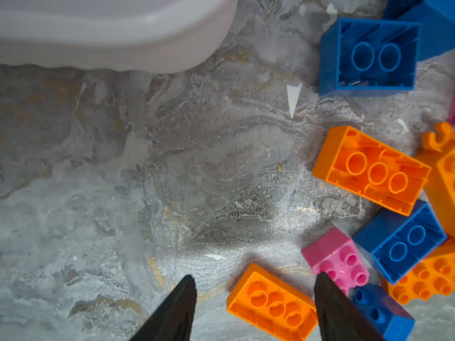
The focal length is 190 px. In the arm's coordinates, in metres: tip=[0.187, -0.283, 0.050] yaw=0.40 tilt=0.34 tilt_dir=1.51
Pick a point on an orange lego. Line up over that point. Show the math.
Orange lego: pixel (359, 164)
Spot straight below the gripper: (243, 243)
Error right in the image ≈ 0.068 m
Error up in the image ≈ 0.054 m
Image right, in the arm's axes = (cos(yaw), sin(yaw)) = (cos(0.40), sin(0.40)) = (0.921, 0.389)
Image up, in the arm's axes = (-sin(yaw), cos(yaw)) = (-0.389, 0.921)
Move = error right · image right + error up · image up = 0.068 · (0.921, 0.389) + 0.054 · (-0.389, 0.921) = (0.042, 0.076) m
Target = tip + move = (0.187, -0.283) + (0.042, 0.076) = (0.229, -0.207) m
Distance to move = √(0.042² + 0.076²) = 0.087 m
Lined up before the move (within 0.02 m)? 0.087 ≥ 0.02, so no
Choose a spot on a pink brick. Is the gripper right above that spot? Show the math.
Pink brick: pixel (333, 256)
Spot straight below the gripper: (243, 243)
Error right in the image ≈ 0.057 m
Error up in the image ≈ -0.004 m
Image right, in the arm's axes = (cos(yaw), sin(yaw)) = (cos(0.40), sin(0.40)) = (0.921, 0.389)
Image up, in the arm's axes = (-sin(yaw), cos(yaw)) = (-0.389, 0.921)
Move = error right · image right + error up · image up = 0.057 · (0.921, 0.389) + (-0.004) · (-0.389, 0.921) = (0.054, 0.018) m
Target = tip + move = (0.187, -0.283) + (0.054, 0.018) = (0.241, -0.265) m
Distance to move = √(0.054² + 0.018²) = 0.057 m
Lined up (within 0.02 m)? 0.057 ≥ 0.02, so no
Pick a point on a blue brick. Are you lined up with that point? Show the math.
Blue brick: pixel (397, 239)
Spot straight below the gripper: (243, 243)
Error right in the image ≈ 0.105 m
Error up in the image ≈ 0.004 m
Image right, in the arm's axes = (cos(yaw), sin(yaw)) = (cos(0.40), sin(0.40)) = (0.921, 0.389)
Image up, in the arm's axes = (-sin(yaw), cos(yaw)) = (-0.389, 0.921)
Move = error right · image right + error up · image up = 0.105 · (0.921, 0.389) + 0.004 · (-0.389, 0.921) = (0.095, 0.045) m
Target = tip + move = (0.187, -0.283) + (0.095, 0.045) = (0.282, -0.238) m
Distance to move = √(0.095² + 0.045²) = 0.105 m
Lined up (within 0.02 m)? 0.105 ≥ 0.02, so no
